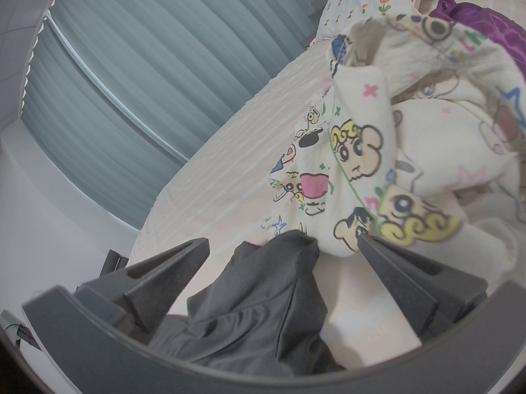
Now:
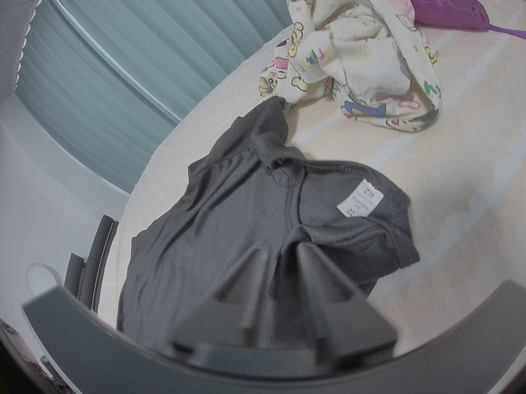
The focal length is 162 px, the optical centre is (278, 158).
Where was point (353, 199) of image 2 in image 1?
out of view
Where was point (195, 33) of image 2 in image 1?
[197, 69]
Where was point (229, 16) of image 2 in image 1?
[231, 49]
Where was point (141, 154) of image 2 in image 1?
[146, 190]
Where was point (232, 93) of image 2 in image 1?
[236, 152]
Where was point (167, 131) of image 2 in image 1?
[172, 169]
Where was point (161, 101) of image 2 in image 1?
[165, 139]
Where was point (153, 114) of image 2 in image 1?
[157, 152]
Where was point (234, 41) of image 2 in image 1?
[238, 76]
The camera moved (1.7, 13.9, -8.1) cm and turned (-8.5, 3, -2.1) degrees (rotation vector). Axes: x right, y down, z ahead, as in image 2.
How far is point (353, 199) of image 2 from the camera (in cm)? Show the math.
In image 1: out of view, so can't triangulate
Depth ≈ 11.3 cm
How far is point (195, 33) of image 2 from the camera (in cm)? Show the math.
In image 1: (197, 69)
Lens distortion: too large to triangulate
Depth ≈ 100.3 cm
